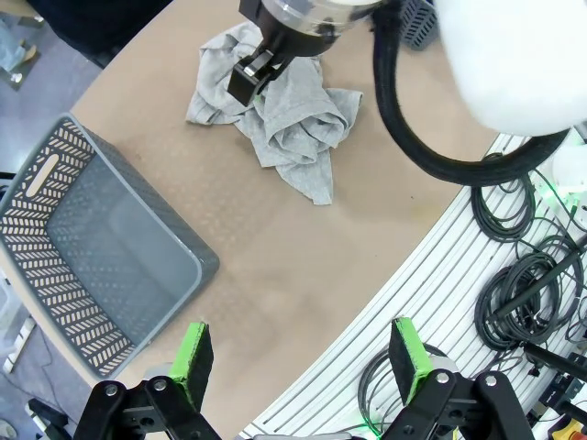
From the lens, the point at (284, 362) is about forty-six centimetres away.
The camera sees the point at (459, 346) at a depth of fifty-nine centimetres.
Along the camera's viewing axis, the point at (27, 346) is one hundred thirty-five centimetres out.
Depth-wise, of the point at (82, 354) and the point at (91, 121), the nearer is the point at (82, 354).
The estimated depth of the point at (498, 309) from the camera is fifty-five centimetres.
